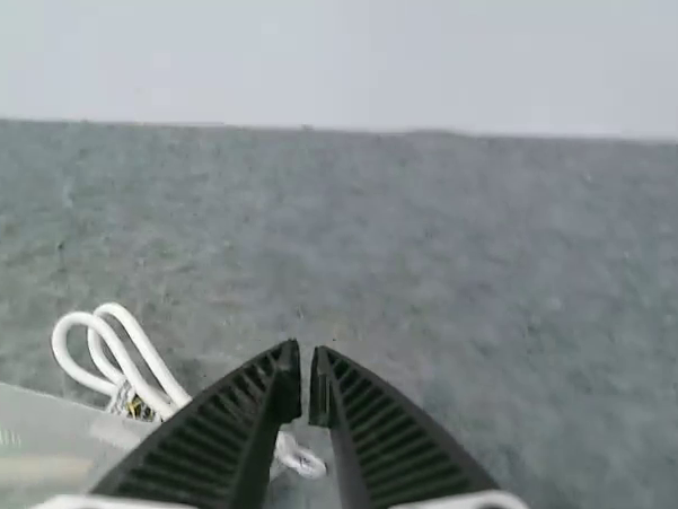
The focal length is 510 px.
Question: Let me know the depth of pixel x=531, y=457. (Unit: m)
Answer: Close to 0.21 m.

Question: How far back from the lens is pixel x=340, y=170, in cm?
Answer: 39 cm from the camera.

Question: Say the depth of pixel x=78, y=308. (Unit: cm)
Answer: That's 26 cm.

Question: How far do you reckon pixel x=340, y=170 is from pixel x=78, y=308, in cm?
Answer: The distance is about 20 cm.

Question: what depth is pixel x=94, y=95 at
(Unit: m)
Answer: Roughly 0.42 m.

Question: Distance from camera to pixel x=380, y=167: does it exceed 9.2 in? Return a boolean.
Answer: True

